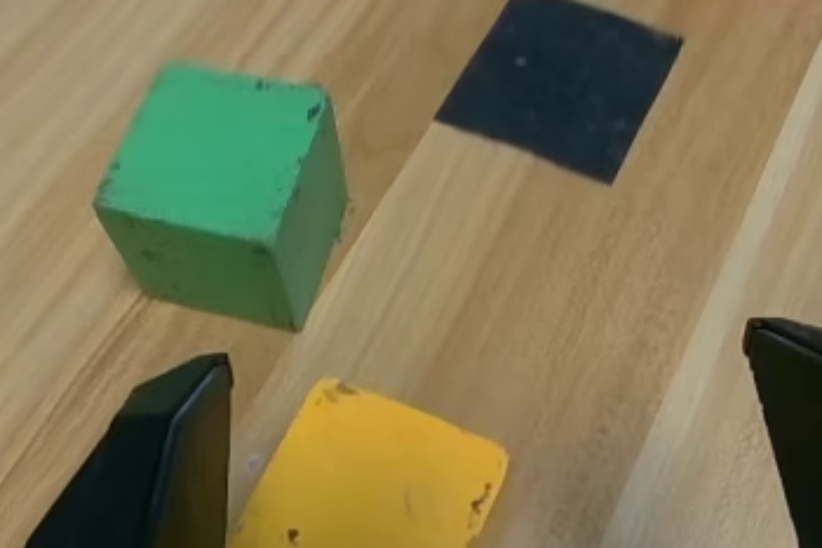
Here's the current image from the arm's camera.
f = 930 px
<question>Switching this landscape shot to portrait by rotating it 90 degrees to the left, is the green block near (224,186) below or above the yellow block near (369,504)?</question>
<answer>Below</answer>
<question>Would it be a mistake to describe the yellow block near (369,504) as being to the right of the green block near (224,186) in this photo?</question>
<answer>No</answer>
